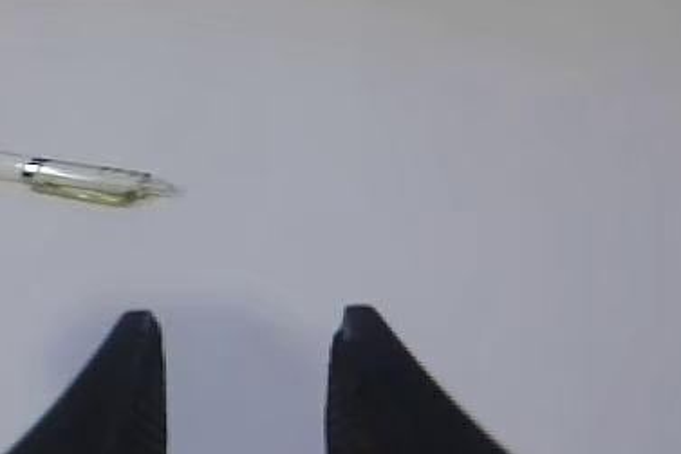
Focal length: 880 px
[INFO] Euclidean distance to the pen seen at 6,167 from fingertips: 27.9 cm
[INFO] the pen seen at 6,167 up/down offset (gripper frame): down: 9.2 cm
